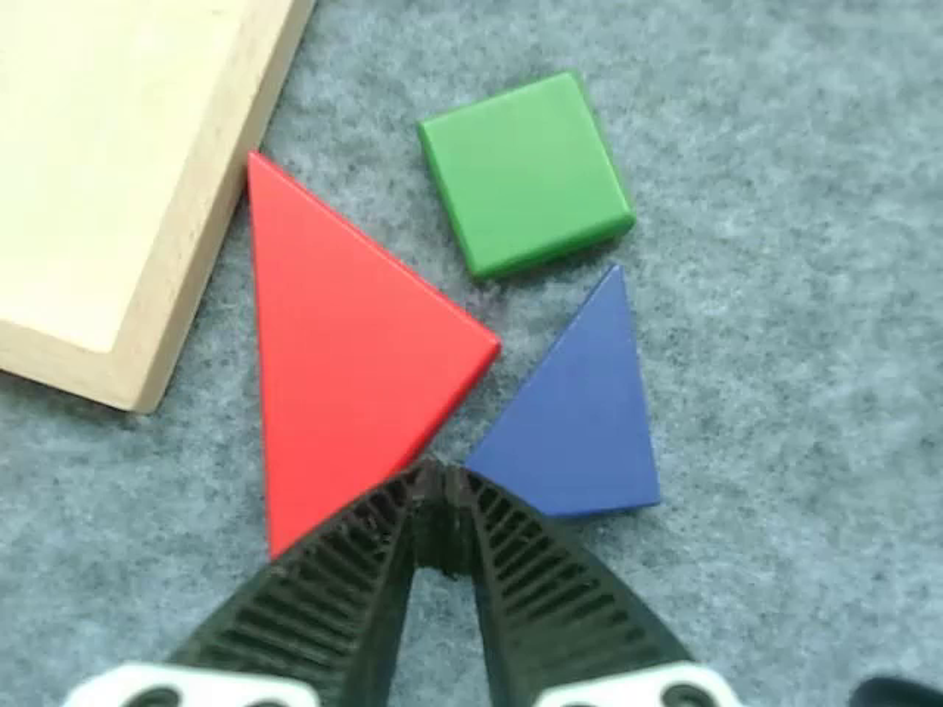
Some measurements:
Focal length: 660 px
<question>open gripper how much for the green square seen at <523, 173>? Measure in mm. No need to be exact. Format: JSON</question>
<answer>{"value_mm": 34}</answer>
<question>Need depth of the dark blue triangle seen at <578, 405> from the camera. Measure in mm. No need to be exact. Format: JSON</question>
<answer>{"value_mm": 126}</answer>
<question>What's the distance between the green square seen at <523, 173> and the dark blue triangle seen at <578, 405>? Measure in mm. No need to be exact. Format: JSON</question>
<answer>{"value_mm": 48}</answer>
